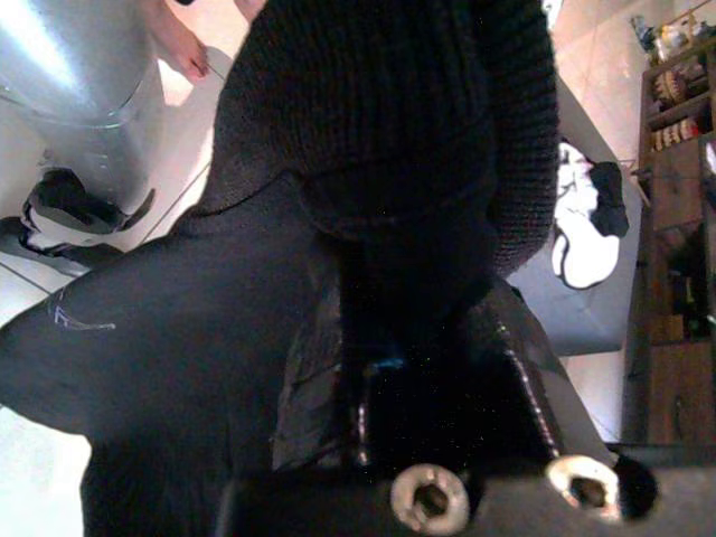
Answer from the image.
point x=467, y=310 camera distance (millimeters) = 64
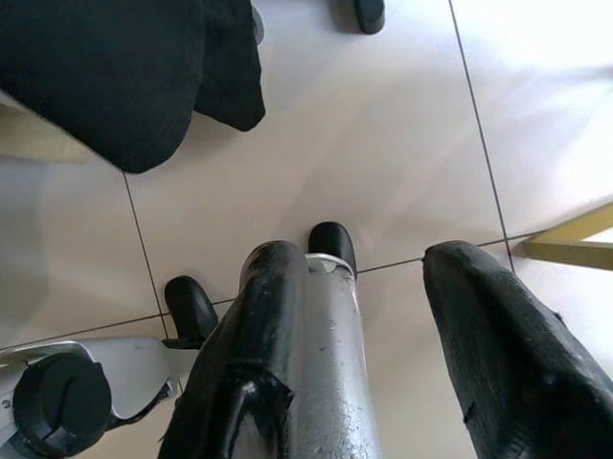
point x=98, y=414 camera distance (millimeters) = 329
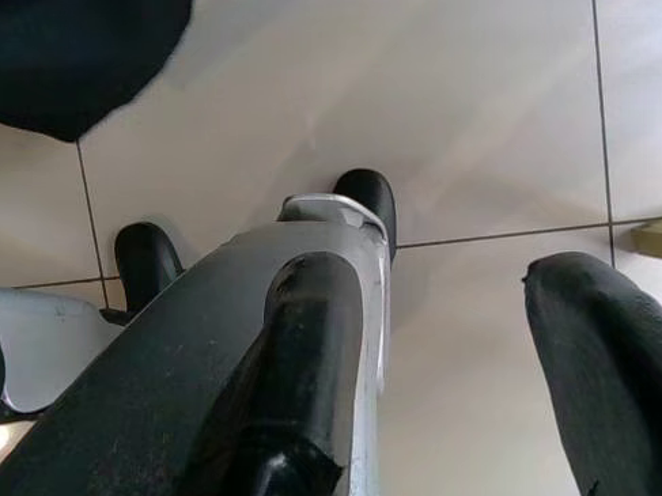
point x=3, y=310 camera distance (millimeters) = 360
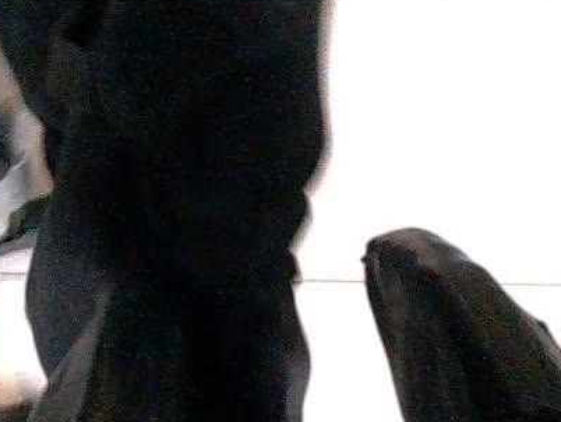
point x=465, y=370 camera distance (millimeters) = 69
